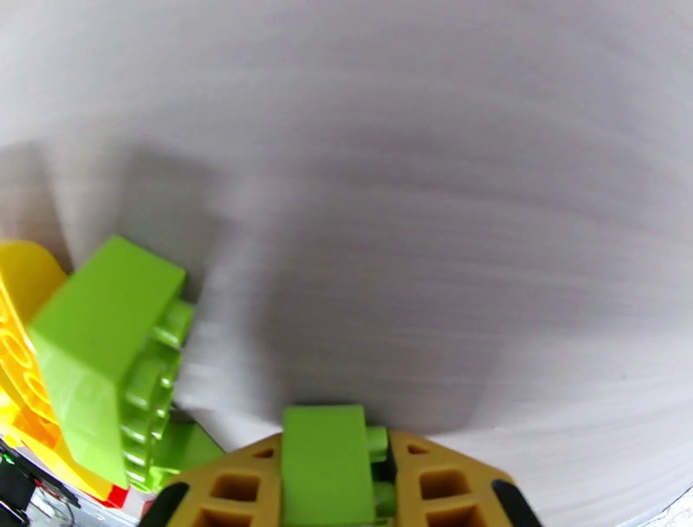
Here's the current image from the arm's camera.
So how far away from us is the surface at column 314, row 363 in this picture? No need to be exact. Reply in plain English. Somewhere near 8 cm.
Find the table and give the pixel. column 450, row 216
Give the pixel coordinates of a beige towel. I can't tell, because I don't see any beige towel.
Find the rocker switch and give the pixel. I can't spot any rocker switch.
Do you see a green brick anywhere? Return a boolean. true
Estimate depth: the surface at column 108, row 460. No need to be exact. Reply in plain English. The depth is 6 cm.
